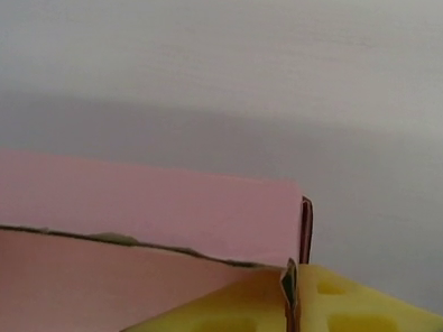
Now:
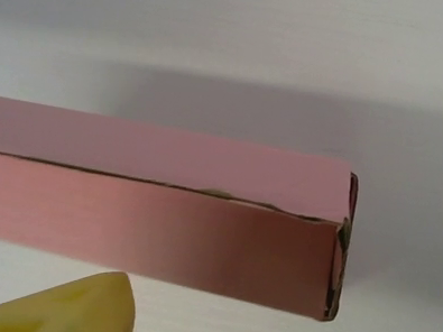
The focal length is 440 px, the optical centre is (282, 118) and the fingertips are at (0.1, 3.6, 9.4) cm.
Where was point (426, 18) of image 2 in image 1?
[378, 35]
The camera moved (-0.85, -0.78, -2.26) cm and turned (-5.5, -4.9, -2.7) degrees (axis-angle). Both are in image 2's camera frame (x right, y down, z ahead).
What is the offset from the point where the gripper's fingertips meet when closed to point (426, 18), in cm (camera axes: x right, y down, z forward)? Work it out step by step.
Same point in image 1: (378, 35)
Lens distortion: small
Without the rotation = (378, 35) rotated by (5.5, 4.9, 2.7) degrees = (426, -6)
Shift in y = -6 − 18 = -24 px
Pixels from centre = -6 − 118 = -124 px
Depth = (focal length × move down − pixels from centre × move ahead) ÷ shift = (440 × (-0.78) − (-124) × (-2.26)) ÷ (-24) = (-343.2 − 280.24) ÷ (-24) = -623.44 ÷ (-24) = 26.0 cm
Right of the camera = (x − centre x) × depth ÷ focal length = (426 − 282) × 26.0 ÷ 440 = 8.5 cm
Down from the camera = (y − centre y) × depth ÷ focal length = (18 − 118) × 26.0 ÷ 440 = -5.9 cm
Offset = (right, down, depth) − fingertips = (8.5, -5.9, 26.0) − (0.1, 3.6, 9.4) = (8.4, -9.5, 16.6) cm
Between the fingers? no
